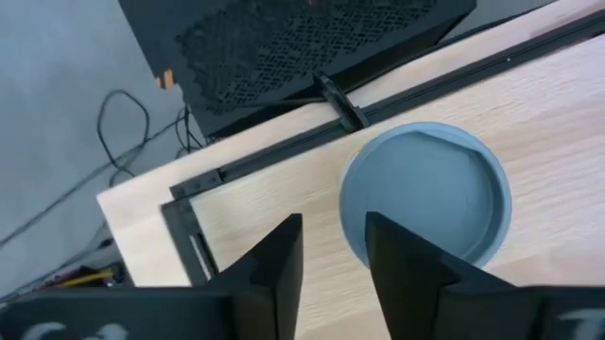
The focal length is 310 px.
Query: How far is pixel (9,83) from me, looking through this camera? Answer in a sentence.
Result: It's about 131 cm away.
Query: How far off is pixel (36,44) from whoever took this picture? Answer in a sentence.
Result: The camera is 128 cm from pixel (36,44).
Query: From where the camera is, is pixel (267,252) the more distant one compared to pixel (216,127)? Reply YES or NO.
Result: NO
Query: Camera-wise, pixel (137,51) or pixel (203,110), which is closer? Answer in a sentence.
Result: The closer one is pixel (203,110).
